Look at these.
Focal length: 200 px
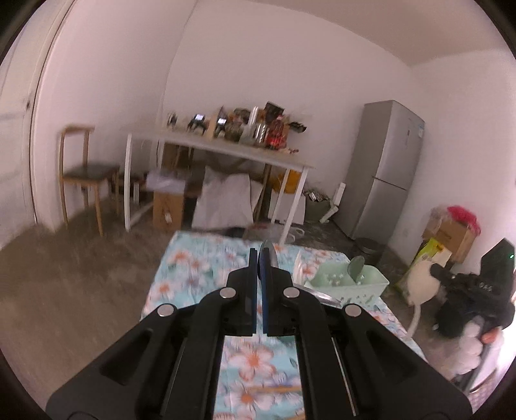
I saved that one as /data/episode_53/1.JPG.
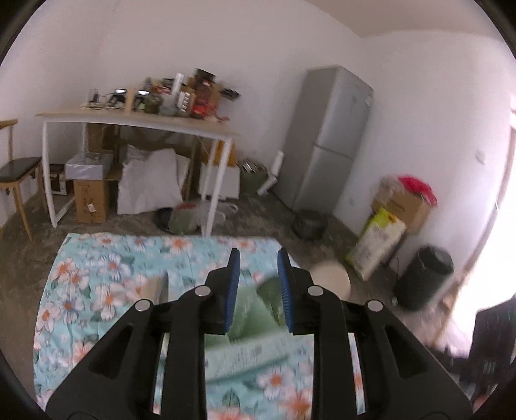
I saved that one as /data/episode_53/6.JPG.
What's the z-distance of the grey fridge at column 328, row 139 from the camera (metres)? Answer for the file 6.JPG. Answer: 1.85 m.
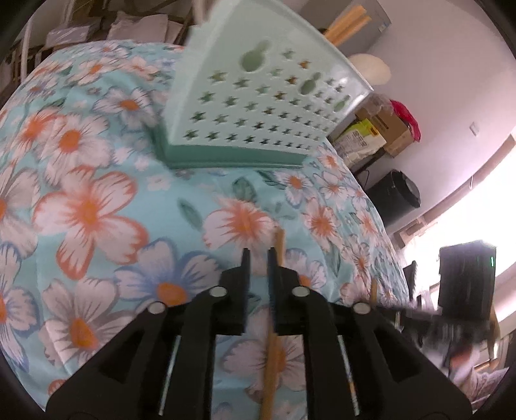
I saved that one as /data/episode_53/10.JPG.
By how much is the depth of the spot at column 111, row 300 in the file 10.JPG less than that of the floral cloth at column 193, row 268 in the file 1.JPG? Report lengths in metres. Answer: 0.34 m.
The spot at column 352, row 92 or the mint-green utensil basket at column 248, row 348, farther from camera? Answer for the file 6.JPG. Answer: The spot at column 352, row 92.
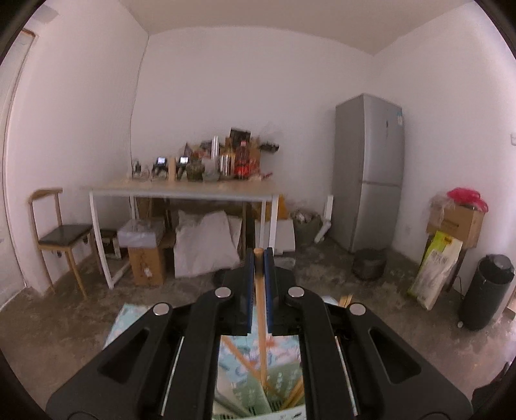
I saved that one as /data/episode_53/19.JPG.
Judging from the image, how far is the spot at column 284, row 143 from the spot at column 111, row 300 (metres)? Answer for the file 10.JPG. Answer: 0.20 m.
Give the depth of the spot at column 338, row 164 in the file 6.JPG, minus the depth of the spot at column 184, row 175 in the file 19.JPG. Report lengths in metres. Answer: 0.67 m.
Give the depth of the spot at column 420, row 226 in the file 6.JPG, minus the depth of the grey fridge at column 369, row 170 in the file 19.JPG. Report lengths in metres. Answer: -0.42 m.
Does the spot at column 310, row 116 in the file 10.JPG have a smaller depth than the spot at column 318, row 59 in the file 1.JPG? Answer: Yes.
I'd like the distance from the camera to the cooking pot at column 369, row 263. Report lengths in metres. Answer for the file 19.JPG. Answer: 1.36 m.
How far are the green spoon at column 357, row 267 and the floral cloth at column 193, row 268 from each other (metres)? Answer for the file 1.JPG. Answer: 0.34 m.
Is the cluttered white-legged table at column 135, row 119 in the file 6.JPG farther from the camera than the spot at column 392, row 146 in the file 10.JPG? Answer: No.
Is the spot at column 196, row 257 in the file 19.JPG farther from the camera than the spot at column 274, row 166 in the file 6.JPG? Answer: No.
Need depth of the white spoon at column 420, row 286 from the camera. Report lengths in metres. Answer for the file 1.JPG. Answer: 1.07 m.
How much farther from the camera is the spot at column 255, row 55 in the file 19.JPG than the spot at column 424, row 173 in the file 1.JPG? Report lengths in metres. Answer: 0.27 m.
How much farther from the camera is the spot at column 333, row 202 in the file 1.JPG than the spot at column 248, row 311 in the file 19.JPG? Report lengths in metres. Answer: 2.29 m.
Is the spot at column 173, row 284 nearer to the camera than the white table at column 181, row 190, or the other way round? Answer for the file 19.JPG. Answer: The white table at column 181, row 190.
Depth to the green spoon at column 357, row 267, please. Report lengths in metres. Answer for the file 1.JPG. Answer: 0.33 m.
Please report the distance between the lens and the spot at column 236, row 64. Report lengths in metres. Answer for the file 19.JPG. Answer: 1.97 m.
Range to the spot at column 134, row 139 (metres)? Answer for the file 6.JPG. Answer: 1.58 m.
